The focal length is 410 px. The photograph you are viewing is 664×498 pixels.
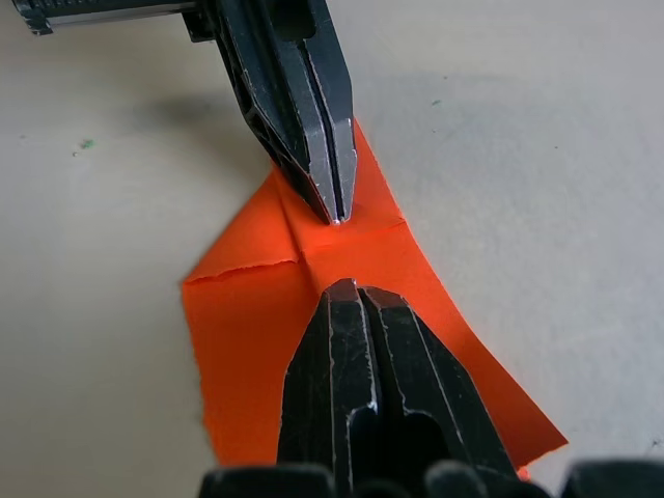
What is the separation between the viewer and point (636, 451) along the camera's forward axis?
10.9 centimetres

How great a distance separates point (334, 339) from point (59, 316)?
8.6 cm

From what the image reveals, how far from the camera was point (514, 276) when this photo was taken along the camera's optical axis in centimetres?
13.2

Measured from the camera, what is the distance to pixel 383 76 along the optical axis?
0.556 feet

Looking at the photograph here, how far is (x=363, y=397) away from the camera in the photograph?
5.9 centimetres

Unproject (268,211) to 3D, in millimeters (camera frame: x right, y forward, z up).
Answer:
(-21, 132, 11)

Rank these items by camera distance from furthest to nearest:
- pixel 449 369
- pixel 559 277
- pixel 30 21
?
pixel 559 277, pixel 30 21, pixel 449 369

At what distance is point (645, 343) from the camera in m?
0.13

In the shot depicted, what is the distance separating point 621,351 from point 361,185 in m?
0.10

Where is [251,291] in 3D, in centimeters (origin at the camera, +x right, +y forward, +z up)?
(-2.3, 11.6, -1.3)

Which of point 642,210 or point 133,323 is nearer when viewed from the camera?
point 133,323

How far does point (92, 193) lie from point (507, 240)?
140 millimetres

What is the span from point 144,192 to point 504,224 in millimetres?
124

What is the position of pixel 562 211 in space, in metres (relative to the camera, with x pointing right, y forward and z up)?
(0.086, 0.150, 0.013)

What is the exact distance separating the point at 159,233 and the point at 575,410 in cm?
13.3

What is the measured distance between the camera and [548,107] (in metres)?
0.17

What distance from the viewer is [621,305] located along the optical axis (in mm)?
132

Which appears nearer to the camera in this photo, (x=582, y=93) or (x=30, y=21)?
(x=30, y=21)

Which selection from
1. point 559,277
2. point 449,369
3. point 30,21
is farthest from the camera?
point 559,277

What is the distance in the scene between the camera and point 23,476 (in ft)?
0.30

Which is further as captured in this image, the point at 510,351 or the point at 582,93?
the point at 582,93

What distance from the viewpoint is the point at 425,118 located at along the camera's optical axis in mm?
163

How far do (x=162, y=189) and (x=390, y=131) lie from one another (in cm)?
8.6
